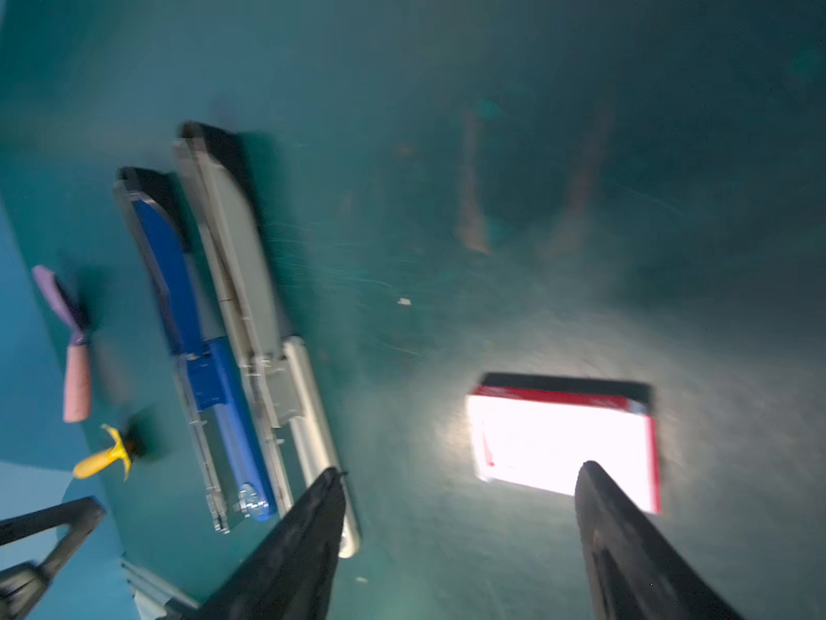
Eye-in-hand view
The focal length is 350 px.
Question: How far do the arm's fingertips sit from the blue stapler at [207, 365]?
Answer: The fingertips are 27 cm from the blue stapler at [207, 365].

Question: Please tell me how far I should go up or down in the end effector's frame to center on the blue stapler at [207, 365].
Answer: The gripper's vertical error to the blue stapler at [207, 365], expressed in its own frame, is 9 cm down.

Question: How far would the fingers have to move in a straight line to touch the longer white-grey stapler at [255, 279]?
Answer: 18 cm from the fingertips.

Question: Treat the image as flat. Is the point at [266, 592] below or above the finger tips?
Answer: In the image, the point at [266, 592] is below the finger tips.

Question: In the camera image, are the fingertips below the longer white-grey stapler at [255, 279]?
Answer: Yes.

